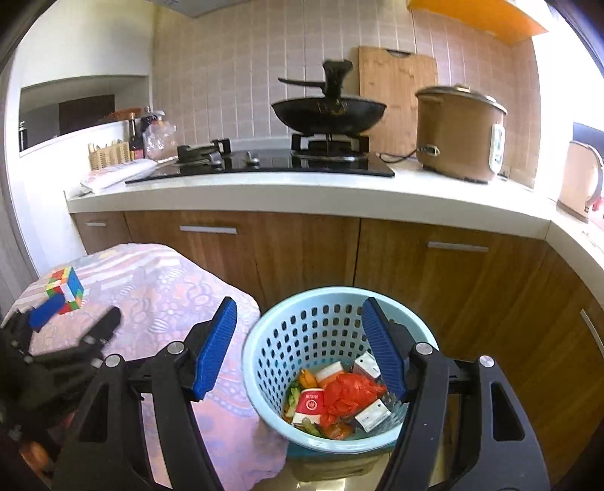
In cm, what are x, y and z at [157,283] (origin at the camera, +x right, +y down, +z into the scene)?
(-22.3, 5.8, 31.0)

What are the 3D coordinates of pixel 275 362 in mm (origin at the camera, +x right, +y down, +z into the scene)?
(-43, 196, 357)

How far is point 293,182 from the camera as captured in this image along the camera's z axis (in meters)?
0.370

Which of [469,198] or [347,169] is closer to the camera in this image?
[469,198]

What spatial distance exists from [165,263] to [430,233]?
472mm

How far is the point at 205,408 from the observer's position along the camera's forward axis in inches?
6.62

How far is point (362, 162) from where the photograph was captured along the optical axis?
0.507m

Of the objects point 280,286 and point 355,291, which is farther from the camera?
point 280,286

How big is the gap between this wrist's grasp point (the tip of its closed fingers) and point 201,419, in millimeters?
158

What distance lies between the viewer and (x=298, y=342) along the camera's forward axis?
404 mm

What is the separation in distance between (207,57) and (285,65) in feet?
1.248

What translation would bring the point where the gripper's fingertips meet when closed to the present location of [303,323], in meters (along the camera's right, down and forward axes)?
(0.003, 0.098, 0.263)

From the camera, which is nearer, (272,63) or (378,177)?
(378,177)

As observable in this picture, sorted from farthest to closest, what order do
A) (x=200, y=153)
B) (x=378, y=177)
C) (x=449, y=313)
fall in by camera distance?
(x=200, y=153) > (x=449, y=313) > (x=378, y=177)

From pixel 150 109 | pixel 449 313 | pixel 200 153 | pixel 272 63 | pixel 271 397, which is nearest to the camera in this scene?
pixel 271 397

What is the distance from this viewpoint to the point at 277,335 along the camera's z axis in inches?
14.04

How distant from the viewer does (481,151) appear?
39.4cm

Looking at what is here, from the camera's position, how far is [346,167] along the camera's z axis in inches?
17.36

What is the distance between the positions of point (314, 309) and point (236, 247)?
0.205 meters

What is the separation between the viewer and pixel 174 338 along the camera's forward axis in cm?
23.6

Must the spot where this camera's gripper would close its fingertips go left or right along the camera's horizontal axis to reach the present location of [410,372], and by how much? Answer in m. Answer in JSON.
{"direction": "right", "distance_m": 0.036}

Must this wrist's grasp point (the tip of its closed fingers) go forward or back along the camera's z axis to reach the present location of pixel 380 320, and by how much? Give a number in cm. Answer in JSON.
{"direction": "back", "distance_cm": 3.8}

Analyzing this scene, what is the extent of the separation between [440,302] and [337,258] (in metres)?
0.262

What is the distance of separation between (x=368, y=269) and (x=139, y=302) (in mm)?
404

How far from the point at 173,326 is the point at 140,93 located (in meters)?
1.272

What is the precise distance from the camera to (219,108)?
0.848 metres

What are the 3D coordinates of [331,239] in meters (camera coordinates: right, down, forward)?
(0.055, -0.013, 0.418)
